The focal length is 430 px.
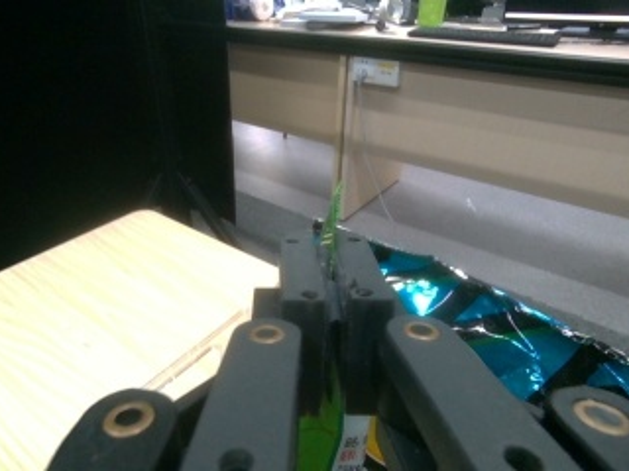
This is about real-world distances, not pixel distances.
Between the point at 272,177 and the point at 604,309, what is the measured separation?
1.499 meters

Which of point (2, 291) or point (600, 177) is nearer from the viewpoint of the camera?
point (2, 291)

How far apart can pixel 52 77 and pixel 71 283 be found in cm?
94.0

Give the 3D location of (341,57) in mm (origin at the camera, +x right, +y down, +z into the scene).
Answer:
(89, -614, 1484)

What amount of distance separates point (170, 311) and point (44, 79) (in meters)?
1.031

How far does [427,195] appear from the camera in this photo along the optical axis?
2.104m

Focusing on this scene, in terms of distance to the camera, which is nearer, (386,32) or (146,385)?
(146,385)

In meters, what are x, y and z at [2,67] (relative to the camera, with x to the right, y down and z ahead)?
(-0.791, -0.428, 1.020)

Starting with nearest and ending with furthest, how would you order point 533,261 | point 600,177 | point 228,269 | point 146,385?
point 146,385
point 228,269
point 600,177
point 533,261

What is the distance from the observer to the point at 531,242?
5.869 feet

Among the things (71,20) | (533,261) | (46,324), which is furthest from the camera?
(533,261)

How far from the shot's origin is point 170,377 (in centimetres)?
27.1

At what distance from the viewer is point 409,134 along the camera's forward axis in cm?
150.7

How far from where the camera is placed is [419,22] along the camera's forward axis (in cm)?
160.3

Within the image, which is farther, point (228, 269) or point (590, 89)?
point (590, 89)

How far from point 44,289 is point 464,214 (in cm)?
179.5

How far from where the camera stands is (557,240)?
180.6 centimetres

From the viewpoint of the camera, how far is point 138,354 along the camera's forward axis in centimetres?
37.7

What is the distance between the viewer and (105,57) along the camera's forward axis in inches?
47.88

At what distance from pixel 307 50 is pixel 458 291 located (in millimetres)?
1036

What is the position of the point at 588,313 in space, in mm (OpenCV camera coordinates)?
(877, 250, 1438)

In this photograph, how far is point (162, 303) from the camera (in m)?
0.438

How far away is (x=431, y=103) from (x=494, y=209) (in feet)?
2.624
